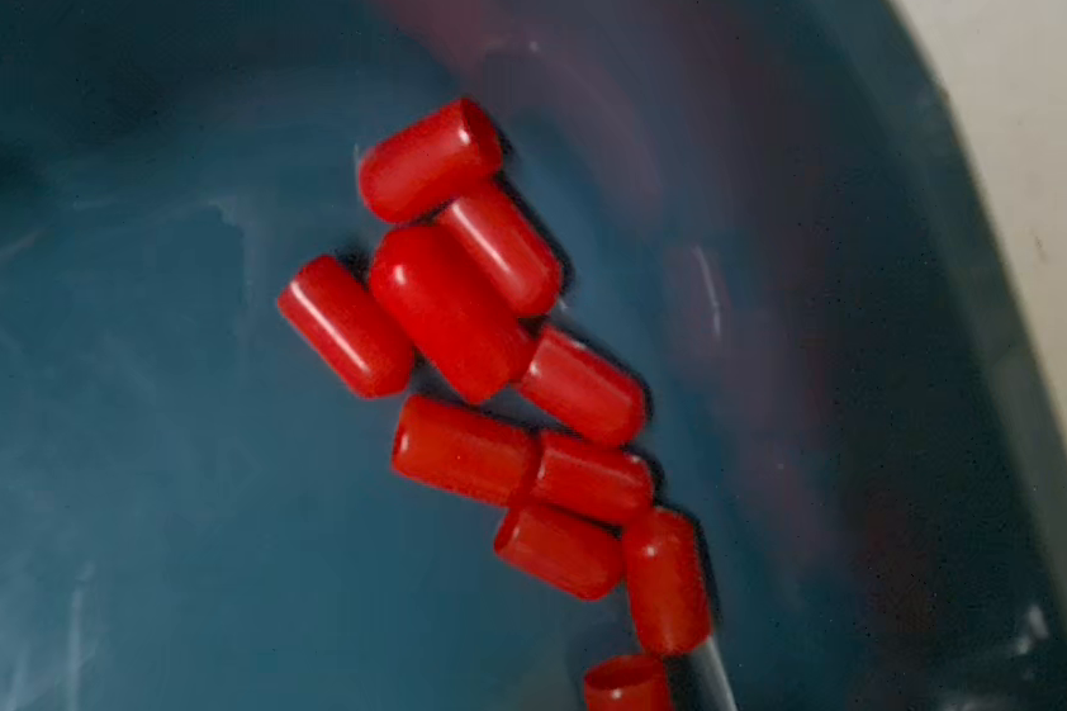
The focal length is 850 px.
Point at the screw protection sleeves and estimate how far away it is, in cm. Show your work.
Position in the image: (474, 318)
Opposite edges: (385, 237), (513, 382)
Size in the image = √((513 − 385)² + (382 − 237)²) = 193 px
True size ≈ 2.4 cm
Depth = focal length × true size / size in the image = 850 × 2.4 / 193 = 10.6 cm
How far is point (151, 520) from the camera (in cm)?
11.4
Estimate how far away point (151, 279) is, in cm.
10.9
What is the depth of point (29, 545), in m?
0.111
